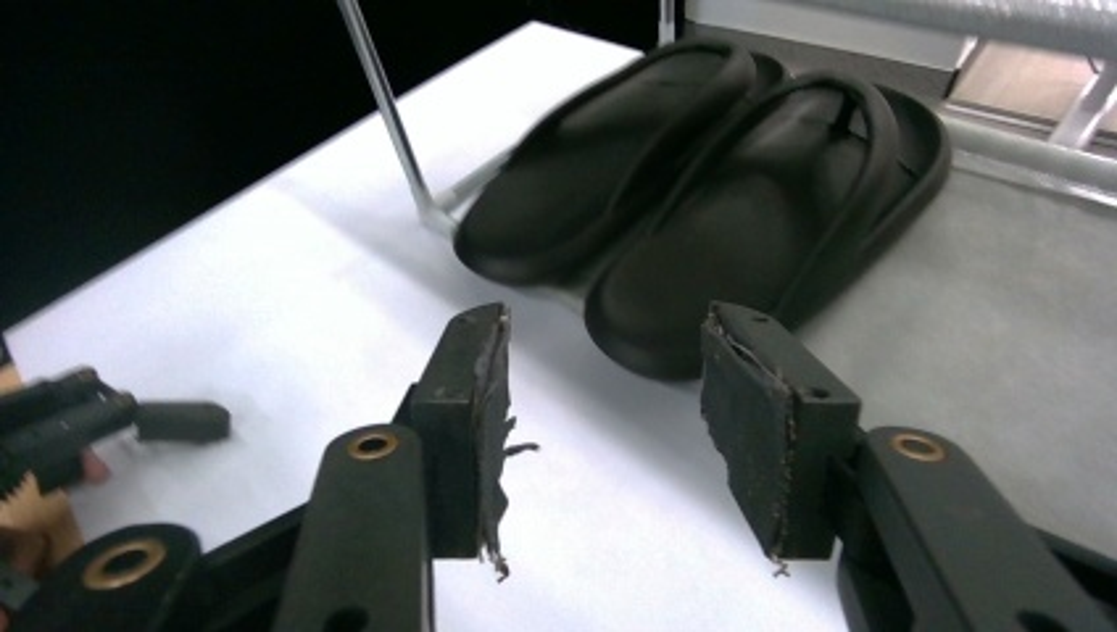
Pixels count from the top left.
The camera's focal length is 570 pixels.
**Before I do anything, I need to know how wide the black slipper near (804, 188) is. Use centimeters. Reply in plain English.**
It's about 10 cm across.

